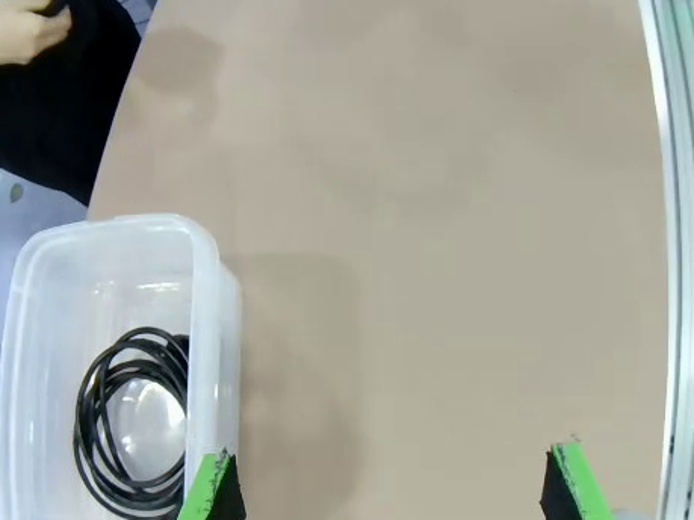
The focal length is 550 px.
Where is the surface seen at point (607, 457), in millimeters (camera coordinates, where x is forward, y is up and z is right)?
(390, -159, 211)

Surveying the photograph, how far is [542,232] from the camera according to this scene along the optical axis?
1.500 feet

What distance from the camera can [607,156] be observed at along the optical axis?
46.2 centimetres

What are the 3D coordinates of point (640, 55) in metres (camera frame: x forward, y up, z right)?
(0.484, 0.220, 0.297)

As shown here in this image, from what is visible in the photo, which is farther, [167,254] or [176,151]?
[176,151]

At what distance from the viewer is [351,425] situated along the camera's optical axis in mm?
448

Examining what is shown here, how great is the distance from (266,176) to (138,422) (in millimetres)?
270

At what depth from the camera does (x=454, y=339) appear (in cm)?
44.9

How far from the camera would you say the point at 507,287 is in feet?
1.479

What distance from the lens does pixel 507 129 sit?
0.492 metres

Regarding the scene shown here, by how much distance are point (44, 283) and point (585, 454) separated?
506 mm

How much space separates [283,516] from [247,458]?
0.199 feet

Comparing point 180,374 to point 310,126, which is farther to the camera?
point 310,126

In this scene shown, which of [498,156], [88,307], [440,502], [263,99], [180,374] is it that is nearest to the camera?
[440,502]

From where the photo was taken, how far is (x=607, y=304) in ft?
1.398

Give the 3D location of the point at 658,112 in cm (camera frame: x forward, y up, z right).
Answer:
(46.3, 15.1, 30.0)

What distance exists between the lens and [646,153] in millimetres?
454

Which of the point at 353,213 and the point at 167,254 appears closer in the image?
the point at 167,254

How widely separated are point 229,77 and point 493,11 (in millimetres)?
298

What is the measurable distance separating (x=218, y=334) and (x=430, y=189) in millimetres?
227

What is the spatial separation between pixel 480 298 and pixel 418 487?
16.8cm

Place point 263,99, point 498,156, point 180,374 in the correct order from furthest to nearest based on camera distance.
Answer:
point 263,99
point 498,156
point 180,374

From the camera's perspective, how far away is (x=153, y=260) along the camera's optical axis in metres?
0.476
